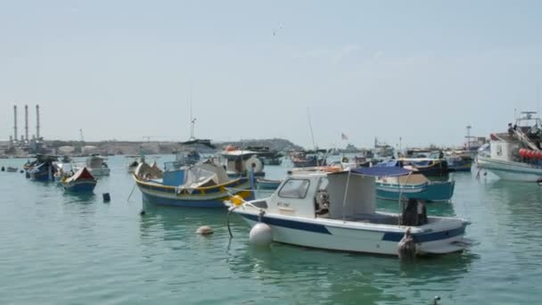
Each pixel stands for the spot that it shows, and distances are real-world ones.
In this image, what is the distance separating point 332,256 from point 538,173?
3587 centimetres

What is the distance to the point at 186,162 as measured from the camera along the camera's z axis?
4416 centimetres

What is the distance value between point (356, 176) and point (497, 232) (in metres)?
6.96

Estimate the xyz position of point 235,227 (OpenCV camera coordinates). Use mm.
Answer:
(-1466, 3136, 23672)

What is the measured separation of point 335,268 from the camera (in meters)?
15.6

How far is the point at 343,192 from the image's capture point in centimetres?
1803

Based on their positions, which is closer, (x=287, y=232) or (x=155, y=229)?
(x=287, y=232)

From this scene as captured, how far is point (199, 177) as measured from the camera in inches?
1241

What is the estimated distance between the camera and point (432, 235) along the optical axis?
617 inches

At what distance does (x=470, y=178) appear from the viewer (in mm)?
58219

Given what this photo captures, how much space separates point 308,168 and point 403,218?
4212mm

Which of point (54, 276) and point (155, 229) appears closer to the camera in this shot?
point (54, 276)

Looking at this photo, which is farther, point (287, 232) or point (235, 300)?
point (287, 232)

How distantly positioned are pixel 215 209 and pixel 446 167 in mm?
34931

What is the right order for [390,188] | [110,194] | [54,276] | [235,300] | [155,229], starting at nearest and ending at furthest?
[235,300] → [54,276] → [155,229] → [390,188] → [110,194]

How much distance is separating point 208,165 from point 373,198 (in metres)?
14.4

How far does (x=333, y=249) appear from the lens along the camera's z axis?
17125 millimetres

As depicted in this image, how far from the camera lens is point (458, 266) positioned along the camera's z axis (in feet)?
50.9

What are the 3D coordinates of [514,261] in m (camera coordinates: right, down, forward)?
(6.89, 3.09, 16.08)

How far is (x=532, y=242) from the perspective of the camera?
19.1 meters

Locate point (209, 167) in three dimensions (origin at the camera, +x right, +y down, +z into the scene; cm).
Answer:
(-342, 81, 3138)

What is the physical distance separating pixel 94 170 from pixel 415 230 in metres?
68.9

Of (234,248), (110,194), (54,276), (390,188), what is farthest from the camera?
(110,194)
